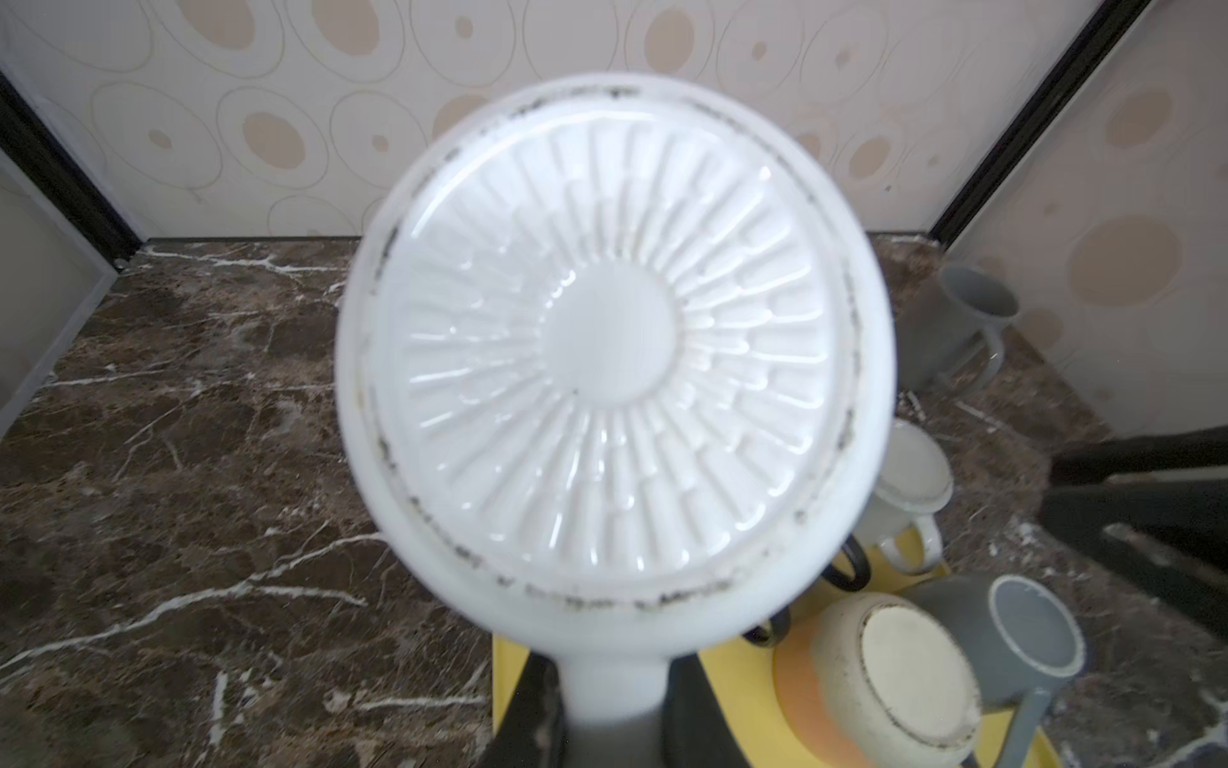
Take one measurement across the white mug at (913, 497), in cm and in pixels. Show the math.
Real size ≈ 10.1 cm
Opposite edges: (889, 563), (935, 442)
Size in the image = √((935 − 889)² + (563 − 442)²) = 129 px
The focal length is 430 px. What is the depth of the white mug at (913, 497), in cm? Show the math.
Distance = focal length × real size ÷ size in the image = 430 × 10.1 ÷ 129 = 33.7 cm
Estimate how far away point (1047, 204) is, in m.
0.614
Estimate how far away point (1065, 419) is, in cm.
50.2
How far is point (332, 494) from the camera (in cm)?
36.2
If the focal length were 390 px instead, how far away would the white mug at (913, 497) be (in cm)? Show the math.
Distance = focal length × real size ÷ size in the image = 390 × 10.1 ÷ 129 = 30.5 cm
